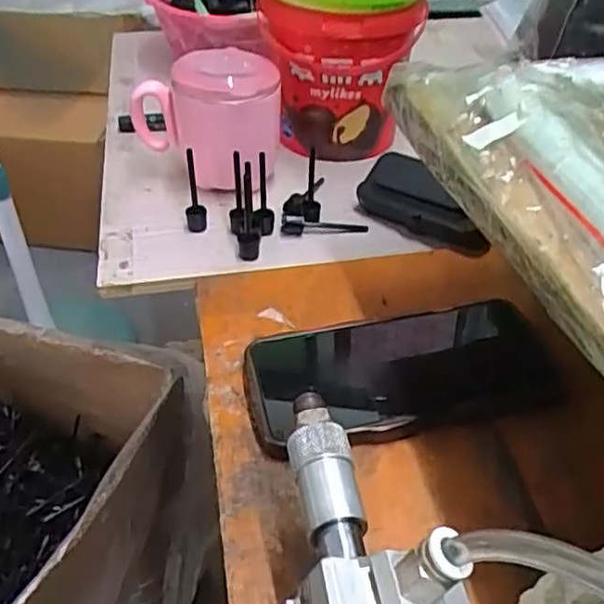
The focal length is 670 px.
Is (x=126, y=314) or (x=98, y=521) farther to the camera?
(x=126, y=314)

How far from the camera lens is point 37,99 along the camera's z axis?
150.3 cm

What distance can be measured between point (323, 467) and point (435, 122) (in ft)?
0.546

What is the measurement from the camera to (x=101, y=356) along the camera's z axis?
30.22 inches

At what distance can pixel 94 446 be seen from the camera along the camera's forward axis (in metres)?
0.920

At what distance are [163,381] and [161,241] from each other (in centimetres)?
29.2

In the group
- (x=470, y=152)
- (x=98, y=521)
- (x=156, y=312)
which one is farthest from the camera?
(x=156, y=312)

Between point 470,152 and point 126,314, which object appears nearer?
point 470,152

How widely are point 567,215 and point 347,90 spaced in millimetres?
315

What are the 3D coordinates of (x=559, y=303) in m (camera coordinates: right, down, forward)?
(0.086, 0.001, 0.221)

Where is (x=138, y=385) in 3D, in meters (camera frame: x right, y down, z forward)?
(-0.190, 0.097, 0.790)

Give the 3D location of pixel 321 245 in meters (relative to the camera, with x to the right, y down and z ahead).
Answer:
(0.014, -0.040, 0.476)

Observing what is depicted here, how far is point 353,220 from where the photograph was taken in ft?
1.637

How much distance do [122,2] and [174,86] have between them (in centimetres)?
98.0

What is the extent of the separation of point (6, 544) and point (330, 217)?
63.4cm

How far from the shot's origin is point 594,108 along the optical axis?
29.7 centimetres

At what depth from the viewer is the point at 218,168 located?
1.823 feet

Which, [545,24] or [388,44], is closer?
[545,24]

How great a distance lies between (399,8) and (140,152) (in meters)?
0.242

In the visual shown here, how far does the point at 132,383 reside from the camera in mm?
790

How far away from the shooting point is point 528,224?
0.805ft

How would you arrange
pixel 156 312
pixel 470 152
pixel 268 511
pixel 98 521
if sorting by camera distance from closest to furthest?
pixel 470 152
pixel 268 511
pixel 98 521
pixel 156 312

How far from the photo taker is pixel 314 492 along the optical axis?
0.242 metres
